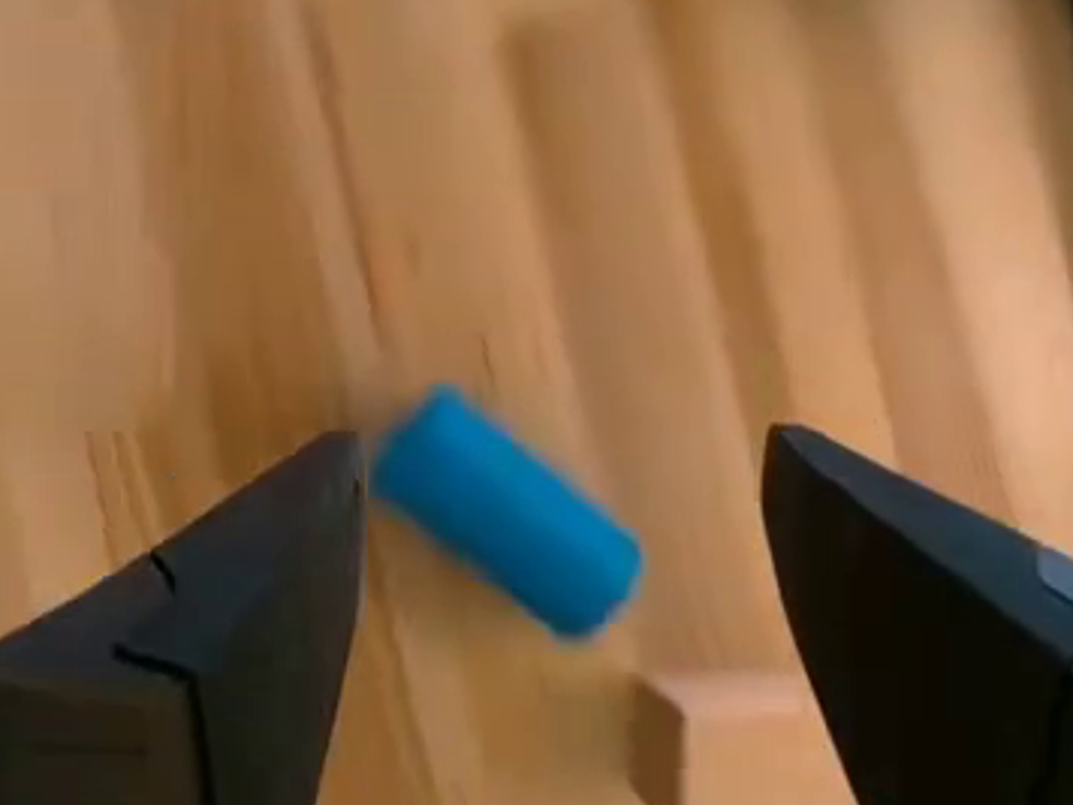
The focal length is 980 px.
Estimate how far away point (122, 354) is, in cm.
22.4
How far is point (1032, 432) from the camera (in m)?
0.288
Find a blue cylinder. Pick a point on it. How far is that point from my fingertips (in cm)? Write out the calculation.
Where the fingertips would meet: pixel (579, 469), depth ≈ 10.9 cm
Blue cylinder: pixel (459, 477), depth ≈ 22.3 cm
Ahead = object depth - fingertip depth = 22.3 - 10.9 = 11.4 cm
Right of the fingertips ≈ -1.6 cm
Down from the fingertips ≈ 2.1 cm
Total distance = √(ahead² + right² + down²) = √(11.4² + (-1.6)² + 2.1²) = 11.7 cm
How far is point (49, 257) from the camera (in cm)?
22.1
